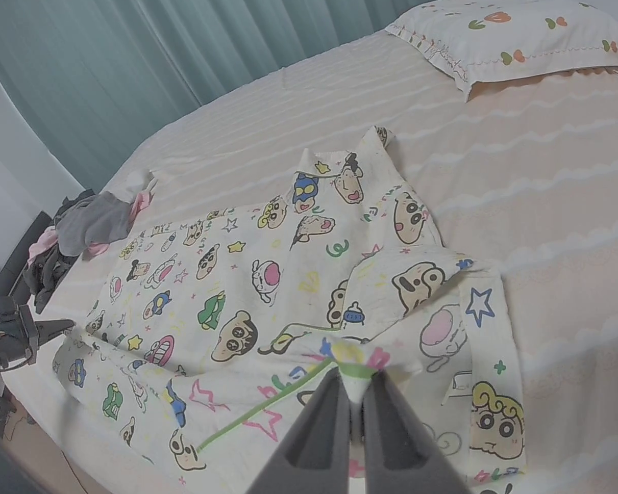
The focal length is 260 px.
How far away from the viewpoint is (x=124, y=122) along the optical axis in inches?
63.74

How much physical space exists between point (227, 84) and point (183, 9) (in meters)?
0.518

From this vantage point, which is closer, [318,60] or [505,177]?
[505,177]

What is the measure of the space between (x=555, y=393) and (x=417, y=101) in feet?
1.445

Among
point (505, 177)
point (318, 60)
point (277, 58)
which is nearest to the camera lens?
point (505, 177)

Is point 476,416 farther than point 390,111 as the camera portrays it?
No

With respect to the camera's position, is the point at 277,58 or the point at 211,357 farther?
the point at 277,58

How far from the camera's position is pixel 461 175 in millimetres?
246

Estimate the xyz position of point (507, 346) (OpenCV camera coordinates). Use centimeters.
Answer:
(11.7, 6.3, 12.7)

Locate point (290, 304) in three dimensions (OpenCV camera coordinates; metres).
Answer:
(-0.017, 0.051, 0.235)

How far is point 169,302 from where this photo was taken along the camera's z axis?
1.110 ft

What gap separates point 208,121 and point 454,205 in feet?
3.242

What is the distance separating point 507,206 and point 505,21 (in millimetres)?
379

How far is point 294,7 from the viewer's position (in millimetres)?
1068

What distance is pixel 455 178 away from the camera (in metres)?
0.247

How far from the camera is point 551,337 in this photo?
0.128 m

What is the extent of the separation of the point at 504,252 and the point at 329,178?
22.1cm

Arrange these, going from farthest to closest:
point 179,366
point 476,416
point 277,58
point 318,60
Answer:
1. point 277,58
2. point 318,60
3. point 179,366
4. point 476,416

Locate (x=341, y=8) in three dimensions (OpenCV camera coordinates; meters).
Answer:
(0.125, -1.240, 1.056)

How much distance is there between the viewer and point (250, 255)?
0.319 meters

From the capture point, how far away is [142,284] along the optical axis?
0.401 m

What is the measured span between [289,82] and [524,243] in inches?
34.95

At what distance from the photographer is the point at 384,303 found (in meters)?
0.190
